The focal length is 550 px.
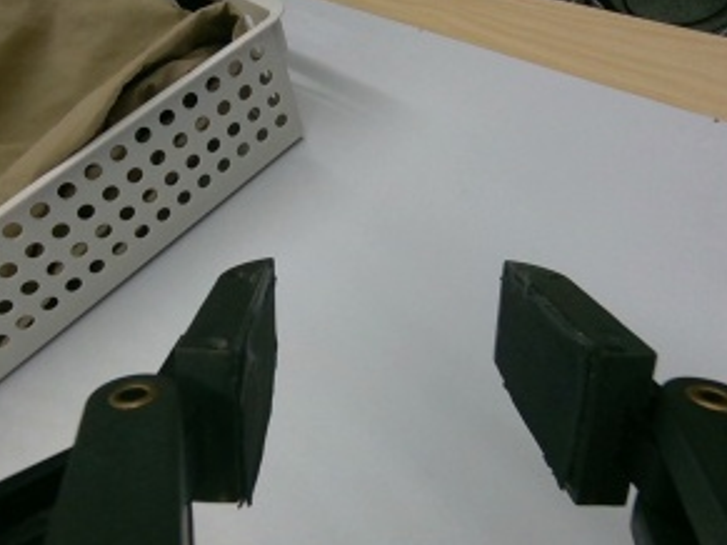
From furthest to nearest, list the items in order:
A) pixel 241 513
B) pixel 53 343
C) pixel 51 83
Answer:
pixel 51 83
pixel 53 343
pixel 241 513

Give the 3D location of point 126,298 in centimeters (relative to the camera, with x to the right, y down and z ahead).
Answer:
(-13.4, 1.5, 29.9)

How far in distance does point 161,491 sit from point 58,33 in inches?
16.61

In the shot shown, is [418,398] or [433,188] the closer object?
[418,398]

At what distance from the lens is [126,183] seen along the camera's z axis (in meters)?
0.269

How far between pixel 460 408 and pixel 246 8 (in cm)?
24.3

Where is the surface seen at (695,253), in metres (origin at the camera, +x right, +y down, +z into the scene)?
(0.148, -0.008, 0.247)

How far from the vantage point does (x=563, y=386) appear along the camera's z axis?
0.078m

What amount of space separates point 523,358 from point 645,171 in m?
0.228

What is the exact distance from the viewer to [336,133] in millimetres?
344

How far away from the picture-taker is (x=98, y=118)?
24.9 centimetres

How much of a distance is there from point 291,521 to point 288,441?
0.106 feet

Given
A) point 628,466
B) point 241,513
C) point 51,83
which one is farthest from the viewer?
point 51,83

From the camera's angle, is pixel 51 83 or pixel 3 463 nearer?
pixel 3 463

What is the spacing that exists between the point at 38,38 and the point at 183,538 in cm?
42.8

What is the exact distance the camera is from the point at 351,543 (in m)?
0.205

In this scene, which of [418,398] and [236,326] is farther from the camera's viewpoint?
[418,398]

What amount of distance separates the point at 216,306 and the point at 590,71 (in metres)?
0.350

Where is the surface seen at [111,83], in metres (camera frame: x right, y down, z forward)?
(-0.122, -0.091, 0.257)

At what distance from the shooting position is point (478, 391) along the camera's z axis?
230 mm

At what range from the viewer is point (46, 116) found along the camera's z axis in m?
0.364

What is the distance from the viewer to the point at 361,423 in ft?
0.761

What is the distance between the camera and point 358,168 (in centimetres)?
32.1
